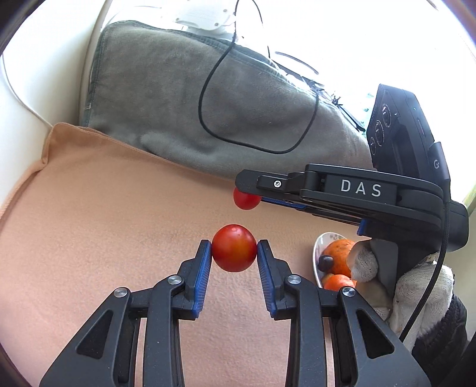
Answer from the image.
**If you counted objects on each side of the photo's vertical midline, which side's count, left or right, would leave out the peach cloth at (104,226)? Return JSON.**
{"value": "right"}

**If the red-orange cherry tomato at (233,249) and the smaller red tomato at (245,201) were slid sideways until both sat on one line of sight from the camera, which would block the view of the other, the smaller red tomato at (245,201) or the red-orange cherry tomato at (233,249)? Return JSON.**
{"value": "the red-orange cherry tomato"}

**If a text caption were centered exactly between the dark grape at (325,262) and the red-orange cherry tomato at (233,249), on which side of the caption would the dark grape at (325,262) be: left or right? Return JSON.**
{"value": "right"}

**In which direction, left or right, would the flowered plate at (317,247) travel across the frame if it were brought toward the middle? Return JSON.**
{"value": "left"}

